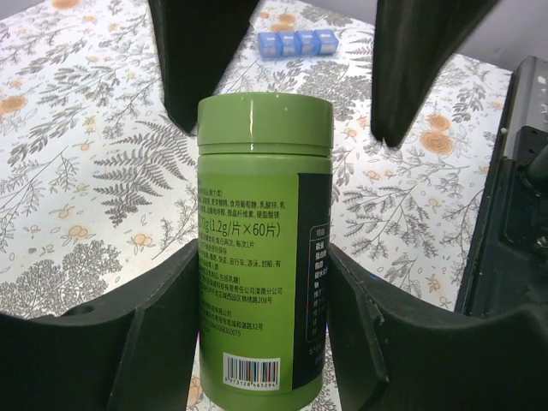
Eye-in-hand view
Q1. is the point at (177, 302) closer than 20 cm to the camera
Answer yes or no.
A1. Yes

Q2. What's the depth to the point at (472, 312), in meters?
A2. Around 0.287 m

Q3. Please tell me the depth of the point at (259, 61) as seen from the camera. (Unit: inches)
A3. Around 18.9 in

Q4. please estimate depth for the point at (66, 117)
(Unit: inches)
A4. Around 15.3 in

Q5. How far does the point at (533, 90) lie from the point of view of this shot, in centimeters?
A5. Around 48.6 cm

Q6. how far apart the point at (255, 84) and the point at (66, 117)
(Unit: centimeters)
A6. Around 23.4 cm

